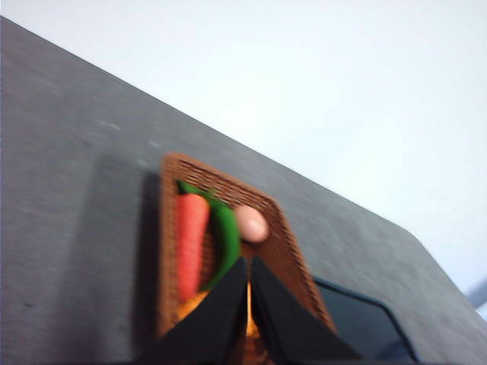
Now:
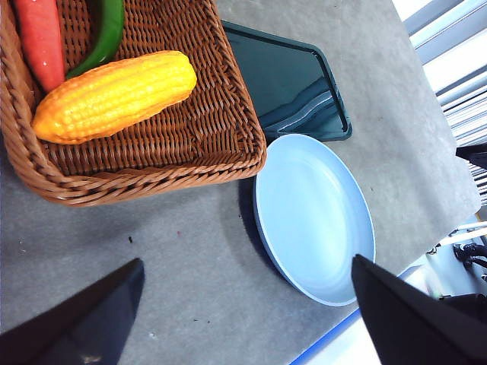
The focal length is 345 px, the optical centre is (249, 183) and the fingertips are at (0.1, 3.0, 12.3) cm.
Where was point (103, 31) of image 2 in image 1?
[224, 266]
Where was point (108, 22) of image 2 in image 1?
[227, 261]
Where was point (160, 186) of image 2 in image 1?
out of view
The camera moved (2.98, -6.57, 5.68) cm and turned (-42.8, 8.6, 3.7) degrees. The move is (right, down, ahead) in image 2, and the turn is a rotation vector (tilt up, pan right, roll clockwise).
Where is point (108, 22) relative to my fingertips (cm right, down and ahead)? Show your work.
In image 1: (227, 261)
Lens distortion: small
Without the rotation = (227, 261) rotated by (42.8, -8.6, -3.7) degrees = (162, -15)
Parallax in x = 162 - 108 = 54 px
Pixels from centre = 162 - 249 = -87 px
Depth = (focal length · move right - pixels from centre · move ahead) / parallax = (345 · 2.98 - (-87) · 5.68) / 54 = (1028.1 - (-494.16)) / 54 = 1522.26 / 54 = 28.2 cm
Right of the camera = (x - centre x) · depth / focal length = (108 - 249) · 28.2 / 345 = -11.5 cm
Down from the camera = (y - centre y) · depth / focal length = (22 - 183) · 28.2 / 345 = -13.2 cm
From the fingertips = (right, down, depth) - fingertips = (-11.5, -13.2, 28.2) - (0.1, 3.0, 12.3) = (-11.6, -16.2, 15.9) cm
Would the fingertips close on that exact spot? no
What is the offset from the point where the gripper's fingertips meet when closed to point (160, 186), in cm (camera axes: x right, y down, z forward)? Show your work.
In image 1: out of view, so can't triangulate
Depth ≈ 23.2 cm
Right of the camera = (x - centre x) · depth / focal length = (160 - 249) · 23.2 / 345 = -6.0 cm
Down from the camera = (y - centre y) · depth / focal length = (186 - 183) · 23.2 / 345 = 0.2 cm
From the fingertips = (right, down, depth) - fingertips = (-6.0, 0.2, 23.2) - (0.1, 3.0, 12.3) = (-6.1, -2.8, 10.9) cm
Would the fingertips close on that exact spot? no
